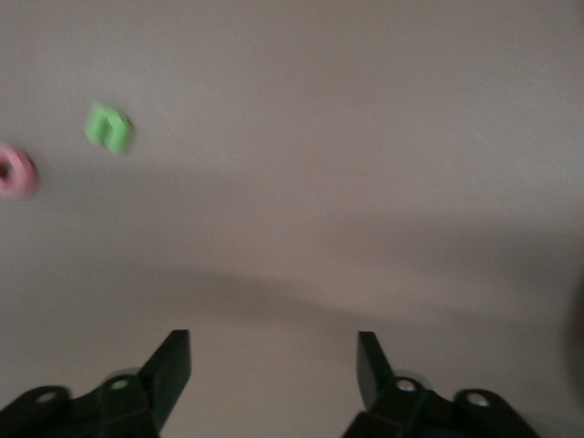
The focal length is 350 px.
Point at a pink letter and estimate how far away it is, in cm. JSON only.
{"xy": [15, 170], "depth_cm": 24.2}
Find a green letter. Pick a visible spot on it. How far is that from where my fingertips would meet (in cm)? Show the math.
Where the fingertips would meet: pixel (272, 356), depth ~ 16.4 cm
Green letter: pixel (108, 126), depth ~ 23.8 cm
Ahead = object depth - fingertip depth = 23.8 - 16.4 = 7.4 cm
Right of the fingertips ~ -11.6 cm
Down from the fingertips ~ -12.8 cm
Distance = sqrt(ahead**2 + right**2 + down**2) = sqrt(7.4**2 + (-11.6)**2 + (-12.8)**2) = 18.8 cm
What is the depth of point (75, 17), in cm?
23.1
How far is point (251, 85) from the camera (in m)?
0.228
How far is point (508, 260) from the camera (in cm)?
23.2
